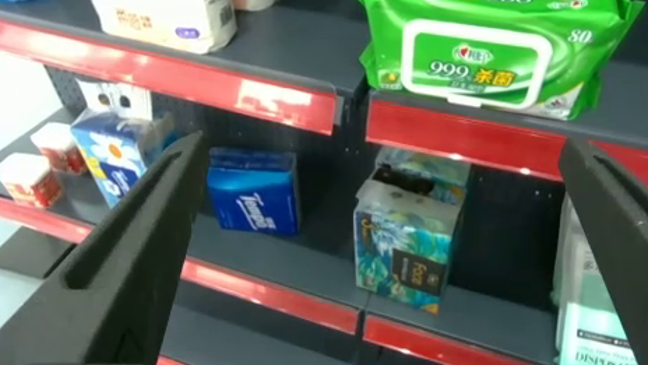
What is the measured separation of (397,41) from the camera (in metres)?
0.375

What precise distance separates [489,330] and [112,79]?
1.988ft

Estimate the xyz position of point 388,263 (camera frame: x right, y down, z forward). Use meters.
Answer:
(0.093, 0.114, 0.648)

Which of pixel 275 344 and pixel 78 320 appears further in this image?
pixel 275 344

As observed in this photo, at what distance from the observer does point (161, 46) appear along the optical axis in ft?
1.611

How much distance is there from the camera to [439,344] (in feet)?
2.162

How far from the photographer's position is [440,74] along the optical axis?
1.244 feet

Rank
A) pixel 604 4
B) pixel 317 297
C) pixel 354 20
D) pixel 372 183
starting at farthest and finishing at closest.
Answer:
pixel 317 297, pixel 372 183, pixel 354 20, pixel 604 4

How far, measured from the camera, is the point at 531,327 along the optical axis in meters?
0.674

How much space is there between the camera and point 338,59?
1.509 feet

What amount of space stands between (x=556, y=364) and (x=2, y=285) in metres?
1.879

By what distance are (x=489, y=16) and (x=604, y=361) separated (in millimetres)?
512

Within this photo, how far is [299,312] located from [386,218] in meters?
0.243

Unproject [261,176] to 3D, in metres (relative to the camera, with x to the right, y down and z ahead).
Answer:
(-0.095, -0.009, 0.730)

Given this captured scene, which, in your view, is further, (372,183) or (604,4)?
(372,183)

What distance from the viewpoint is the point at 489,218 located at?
833 millimetres

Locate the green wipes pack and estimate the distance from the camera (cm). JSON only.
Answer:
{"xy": [493, 38], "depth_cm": 34.0}

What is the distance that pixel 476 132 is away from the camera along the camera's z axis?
39.7 cm
